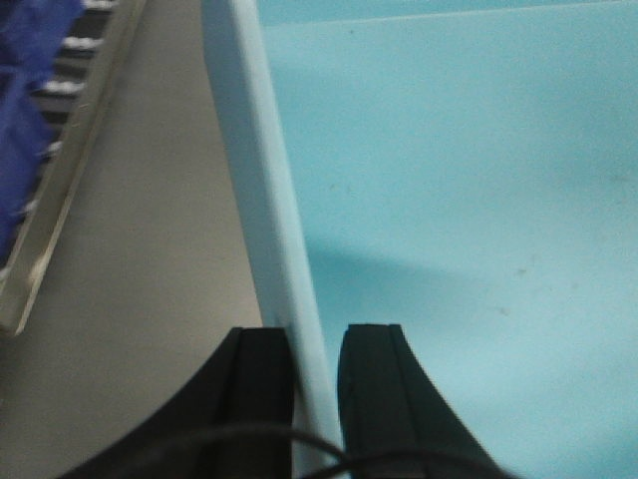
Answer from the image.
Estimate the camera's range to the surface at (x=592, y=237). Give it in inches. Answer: 8.3 inches.
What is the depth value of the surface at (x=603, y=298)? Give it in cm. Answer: 20.5 centimeters.
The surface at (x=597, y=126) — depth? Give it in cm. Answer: 22.4 centimeters.
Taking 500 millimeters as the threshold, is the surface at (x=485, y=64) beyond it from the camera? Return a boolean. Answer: False
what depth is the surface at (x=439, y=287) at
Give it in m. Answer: 0.192 meters.
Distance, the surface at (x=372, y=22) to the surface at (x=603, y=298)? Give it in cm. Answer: 14.9 centimeters.
